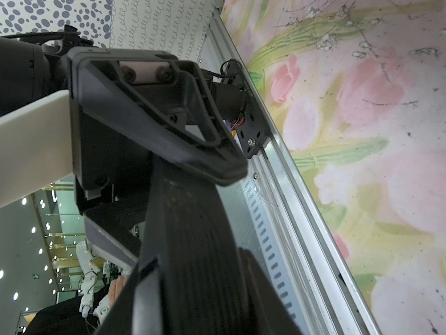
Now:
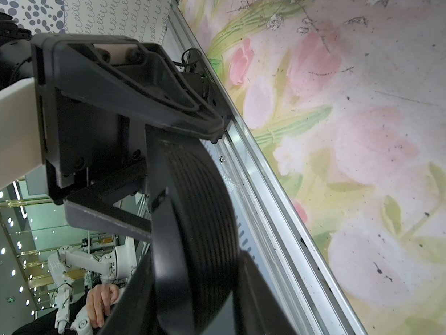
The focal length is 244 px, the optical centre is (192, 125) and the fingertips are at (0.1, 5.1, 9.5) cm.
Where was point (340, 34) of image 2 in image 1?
[404, 63]
